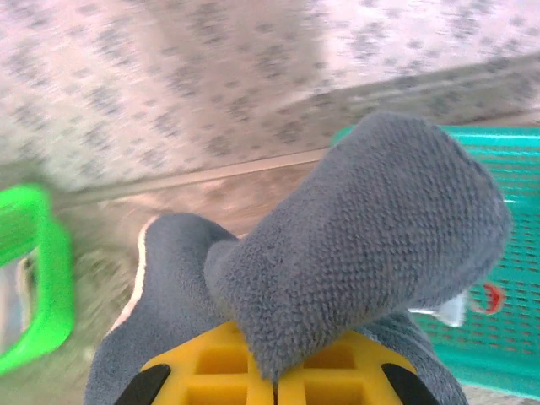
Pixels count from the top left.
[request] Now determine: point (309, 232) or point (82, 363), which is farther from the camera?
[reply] point (82, 363)
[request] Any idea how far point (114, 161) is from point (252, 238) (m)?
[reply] approximately 0.537 metres
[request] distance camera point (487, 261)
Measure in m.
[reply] approximately 0.076 metres
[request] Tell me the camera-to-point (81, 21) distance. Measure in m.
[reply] approximately 0.351 metres
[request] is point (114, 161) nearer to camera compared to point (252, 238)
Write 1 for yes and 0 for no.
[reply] 0
